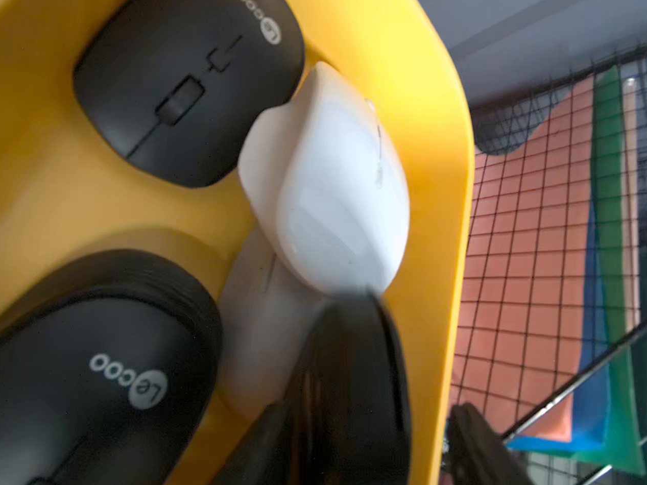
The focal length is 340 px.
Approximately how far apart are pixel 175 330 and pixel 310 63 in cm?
12.8

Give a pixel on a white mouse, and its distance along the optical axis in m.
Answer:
[333,191], 0.104 m

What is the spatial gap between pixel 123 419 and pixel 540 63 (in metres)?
0.289

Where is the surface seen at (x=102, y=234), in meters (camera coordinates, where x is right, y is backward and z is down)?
(-0.070, -0.123, -0.003)

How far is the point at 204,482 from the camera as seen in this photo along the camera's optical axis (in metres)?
0.130

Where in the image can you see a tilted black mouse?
[355,350]

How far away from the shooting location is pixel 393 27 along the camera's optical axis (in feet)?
0.470

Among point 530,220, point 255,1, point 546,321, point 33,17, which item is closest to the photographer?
point 33,17

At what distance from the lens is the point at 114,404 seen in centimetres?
9.7

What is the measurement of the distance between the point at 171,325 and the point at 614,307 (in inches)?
6.97

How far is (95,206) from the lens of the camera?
122 mm

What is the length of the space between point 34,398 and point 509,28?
285mm

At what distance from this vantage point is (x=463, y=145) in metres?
0.169

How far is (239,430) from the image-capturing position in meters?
0.137

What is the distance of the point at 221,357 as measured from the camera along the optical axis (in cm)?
12.7

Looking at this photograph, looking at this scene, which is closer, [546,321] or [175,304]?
[175,304]

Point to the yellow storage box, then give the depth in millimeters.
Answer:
(444, 137), 173 millimeters

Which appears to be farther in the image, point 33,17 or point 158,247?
point 158,247

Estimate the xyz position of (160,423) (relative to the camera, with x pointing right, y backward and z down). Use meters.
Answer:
(-0.043, -0.104, 0.046)

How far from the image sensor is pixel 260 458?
7.7cm
